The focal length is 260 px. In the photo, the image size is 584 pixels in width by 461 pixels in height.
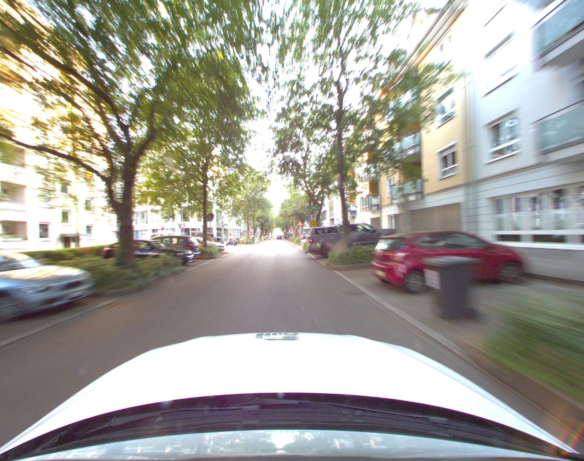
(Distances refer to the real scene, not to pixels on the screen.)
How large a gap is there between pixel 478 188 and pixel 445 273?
978 cm

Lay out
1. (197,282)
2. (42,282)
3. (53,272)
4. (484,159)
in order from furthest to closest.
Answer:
(484,159)
(197,282)
(53,272)
(42,282)

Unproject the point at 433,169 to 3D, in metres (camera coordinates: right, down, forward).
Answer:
(7.94, -3.39, 15.56)

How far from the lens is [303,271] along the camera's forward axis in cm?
1088

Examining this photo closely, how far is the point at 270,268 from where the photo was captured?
38.5ft

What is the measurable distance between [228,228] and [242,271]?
49874mm

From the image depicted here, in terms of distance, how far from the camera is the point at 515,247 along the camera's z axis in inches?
277

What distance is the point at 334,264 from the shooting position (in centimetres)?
1123

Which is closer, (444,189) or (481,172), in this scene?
(481,172)

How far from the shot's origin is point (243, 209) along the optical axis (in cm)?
4273

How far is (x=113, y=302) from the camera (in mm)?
6419

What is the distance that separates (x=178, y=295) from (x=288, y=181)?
19.1 meters

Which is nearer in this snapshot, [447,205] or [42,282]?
[42,282]

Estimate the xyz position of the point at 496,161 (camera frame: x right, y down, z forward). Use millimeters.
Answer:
(8189, -2763, 11252)

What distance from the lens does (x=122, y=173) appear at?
840 cm

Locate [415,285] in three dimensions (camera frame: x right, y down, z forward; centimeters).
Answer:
(295, 131, 658)

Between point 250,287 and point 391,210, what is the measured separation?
1661 cm

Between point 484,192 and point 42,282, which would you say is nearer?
point 42,282

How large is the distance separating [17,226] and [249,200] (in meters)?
28.2

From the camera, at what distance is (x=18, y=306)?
15.9 feet

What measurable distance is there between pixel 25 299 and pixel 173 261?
620cm

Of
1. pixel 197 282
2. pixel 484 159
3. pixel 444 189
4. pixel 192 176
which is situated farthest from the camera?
pixel 192 176

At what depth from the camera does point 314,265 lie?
12.6m
